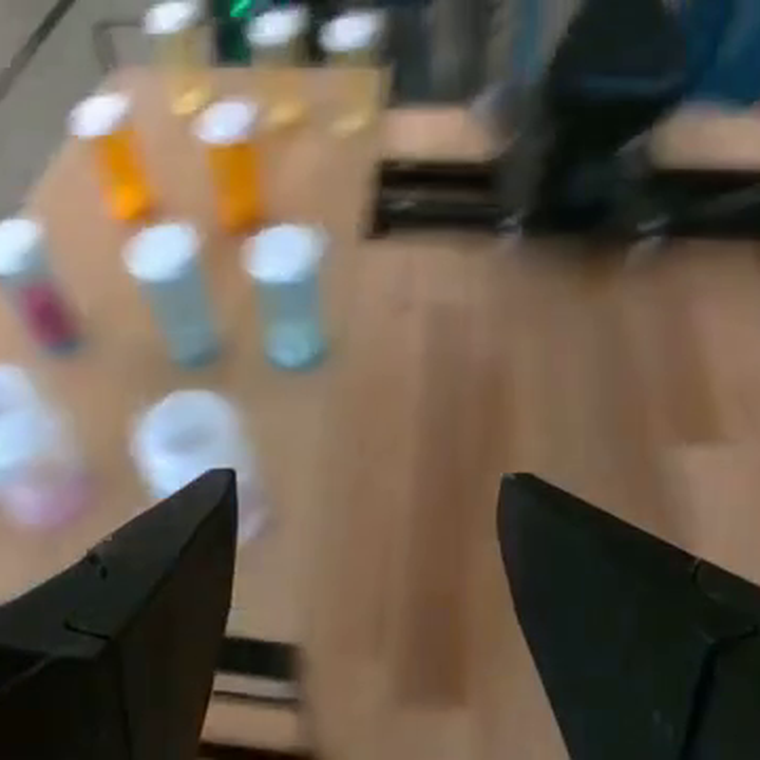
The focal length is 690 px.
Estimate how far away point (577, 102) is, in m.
0.474
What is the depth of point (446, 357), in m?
0.487
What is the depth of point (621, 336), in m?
0.488
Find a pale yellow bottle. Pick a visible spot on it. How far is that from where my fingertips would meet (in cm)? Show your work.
Where the fingertips would meet: pixel (382, 505), depth ≈ 11.0 cm
Pale yellow bottle: pixel (176, 45), depth ≈ 39.8 cm
Ahead = object depth - fingertip depth = 39.8 - 11.0 = 28.8 cm
Right of the fingertips ≈ -9.4 cm
Down from the fingertips ≈ -21.8 cm
Distance = √(ahead² + right² + down²) = √(28.8² + (-9.4)² + (-21.8)²) = 37.3 cm
